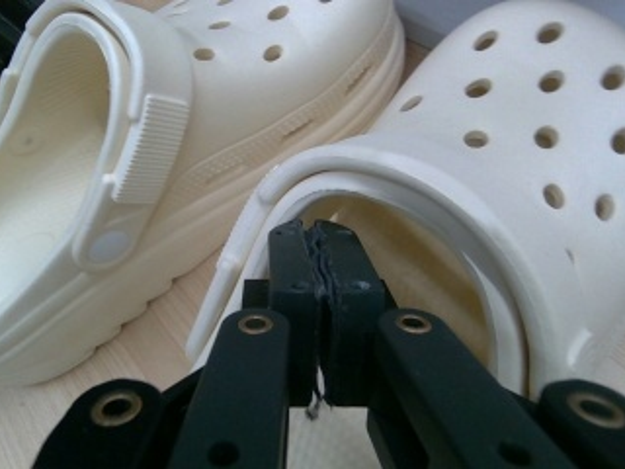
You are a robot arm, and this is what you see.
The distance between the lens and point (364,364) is 3 in.
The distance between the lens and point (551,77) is 6 in.
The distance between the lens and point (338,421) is 6 in.
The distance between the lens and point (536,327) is 3 in.
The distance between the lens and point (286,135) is 7 in.
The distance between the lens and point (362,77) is 8 in.
